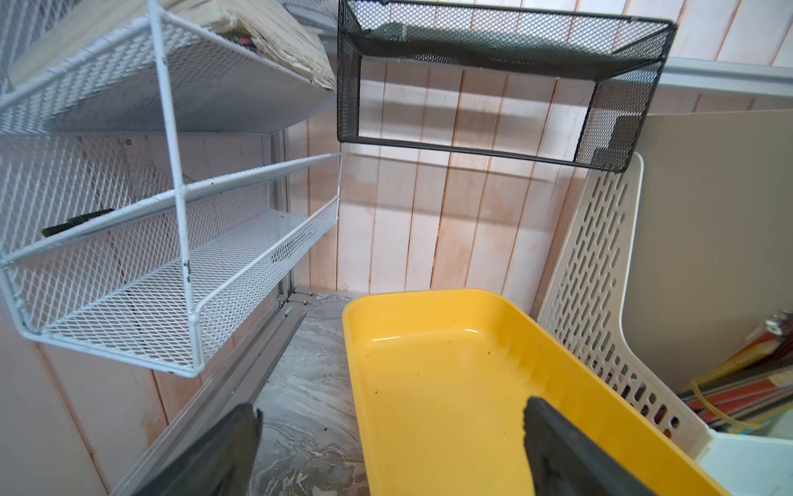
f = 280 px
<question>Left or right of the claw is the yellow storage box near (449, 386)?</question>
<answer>right</answer>
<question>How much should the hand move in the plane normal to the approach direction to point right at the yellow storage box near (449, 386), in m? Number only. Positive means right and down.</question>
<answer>[0.074, 0.204]</answer>
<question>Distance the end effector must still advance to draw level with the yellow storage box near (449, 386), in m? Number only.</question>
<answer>0.175</answer>
